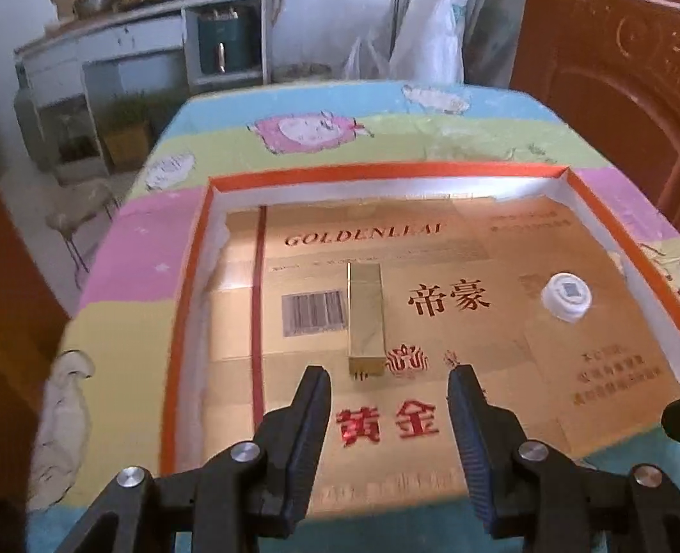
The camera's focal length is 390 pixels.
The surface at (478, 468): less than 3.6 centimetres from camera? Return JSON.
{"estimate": false}
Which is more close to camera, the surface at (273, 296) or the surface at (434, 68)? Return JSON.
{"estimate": "surface at (273, 296)"}
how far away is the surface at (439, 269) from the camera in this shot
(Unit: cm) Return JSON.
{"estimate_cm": 24.1}
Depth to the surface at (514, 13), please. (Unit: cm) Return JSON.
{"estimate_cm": 116.4}
